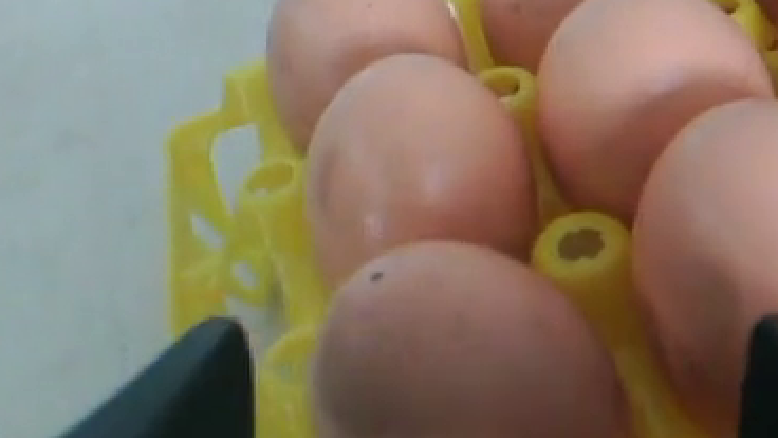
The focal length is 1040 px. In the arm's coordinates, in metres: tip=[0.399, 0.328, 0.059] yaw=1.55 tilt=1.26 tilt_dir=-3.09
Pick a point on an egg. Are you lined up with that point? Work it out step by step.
Egg: at (472, 417)
Where the gripper would land if lowered vertically: (516, 419)
Gap right in the picture ≈ -0.005 m
Gap up in the picture ≈ 0.001 m
Picture right, in the arm's axes = (cos(yaw), sin(yaw)) = (cos(1.55), sin(1.55)) = (0.021, 1.000)
Picture up, in the arm's axes = (-sin(yaw), cos(yaw)) = (-1.000, 0.021)
Move = gap right · picture right + gap up · picture up = -0.005 · (0.021, 1.000) + 0.001 · (-1.000, 0.021) = (-0.001, -0.005) m
Target = tip + move = (0.399, 0.328) + (-0.001, -0.005) = (0.398, 0.323) m
Distance to move = √((-0.001)² + (-0.005)²) = 0.005 m
Lined up (within 0.02 m)? 0.005 < 0.02, so yes
